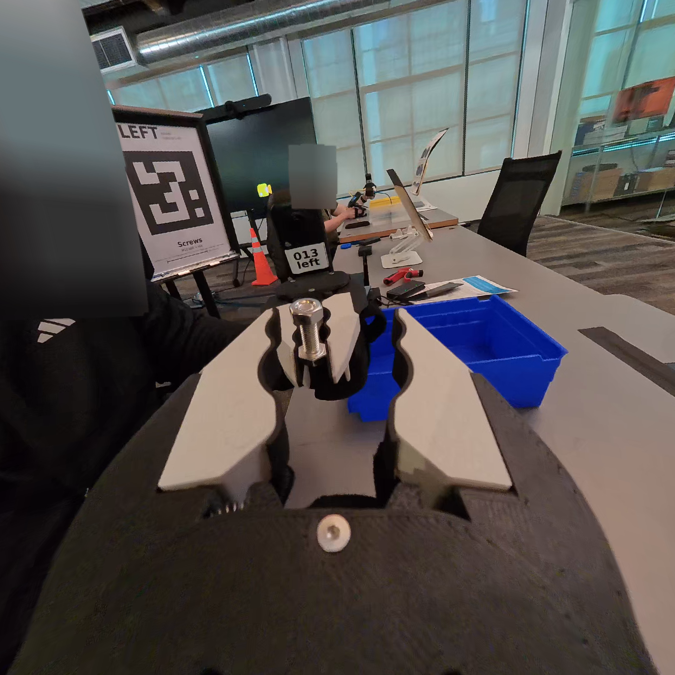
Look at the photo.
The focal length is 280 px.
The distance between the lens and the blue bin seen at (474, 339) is 578 millimeters.
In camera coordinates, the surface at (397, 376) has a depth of 107 millimeters.
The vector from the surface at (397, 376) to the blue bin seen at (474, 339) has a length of 537 millimeters.
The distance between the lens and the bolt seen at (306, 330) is 158 millimeters.
